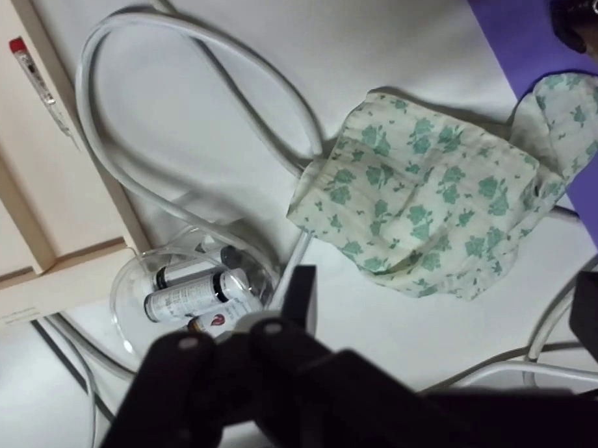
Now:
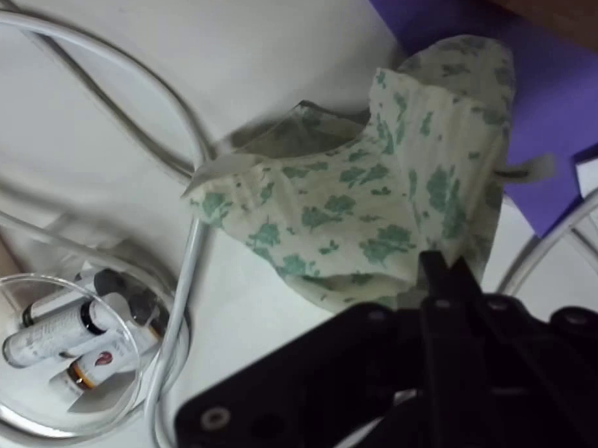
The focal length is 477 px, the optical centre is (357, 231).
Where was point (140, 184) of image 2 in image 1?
[260, 174]
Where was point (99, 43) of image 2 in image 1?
[245, 52]
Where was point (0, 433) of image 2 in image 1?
[109, 370]
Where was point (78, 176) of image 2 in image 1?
[207, 162]
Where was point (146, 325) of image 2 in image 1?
[258, 296]
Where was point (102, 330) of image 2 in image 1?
[227, 299]
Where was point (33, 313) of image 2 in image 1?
[166, 277]
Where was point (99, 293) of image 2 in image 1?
[228, 267]
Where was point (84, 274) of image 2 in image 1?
[207, 247]
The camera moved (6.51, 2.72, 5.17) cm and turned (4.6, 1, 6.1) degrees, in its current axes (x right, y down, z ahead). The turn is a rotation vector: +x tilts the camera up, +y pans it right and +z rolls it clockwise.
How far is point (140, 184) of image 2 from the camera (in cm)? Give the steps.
In image 1: (260, 174)
Lens distortion: small
Corrected for the turn = (260, 174) rotated by (-4.6, -1, -6.1) degrees = (248, 223)
Shift in x = 248 - 140 = 108 px
Pixels from centre = 248 - 357 = -109 px
Depth = (focal length * move right - pixels from centre * move ahead) / shift = (477 * 6.51 - (-109) * 5.17) / 108 = (3105.27 - (-563.53)) / 108 = 3668.8 / 108 = 34.0 cm
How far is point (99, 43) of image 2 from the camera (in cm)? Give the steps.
In image 1: (245, 52)
Lens distortion: small
Corrected for the turn = (245, 52) rotated by (-4.6, -1, -6.1) degrees = (223, 107)
Shift in x = 223 - 99 = 124 px
Pixels from centre = 223 - 357 = -134 px
Depth = (focal length * move right - pixels from centre * move ahead) / shift = (477 * 6.51 - (-134) * 5.17) / 124 = (3105.27 - (-692.78)) / 124 = 3798.05 / 124 = 30.6 cm
